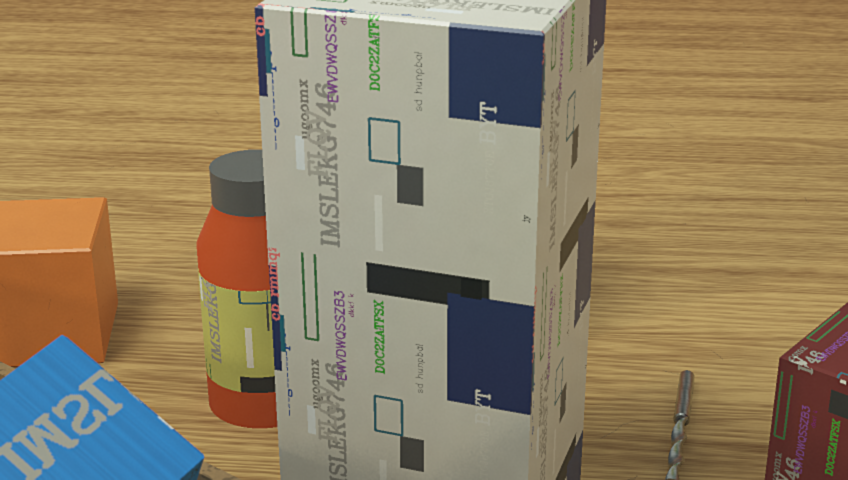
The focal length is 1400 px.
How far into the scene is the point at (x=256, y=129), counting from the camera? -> Approximately 78.8 cm.
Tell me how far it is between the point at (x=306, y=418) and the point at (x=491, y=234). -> That's roughly 8.2 cm.
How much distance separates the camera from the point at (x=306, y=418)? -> Around 38.7 cm.
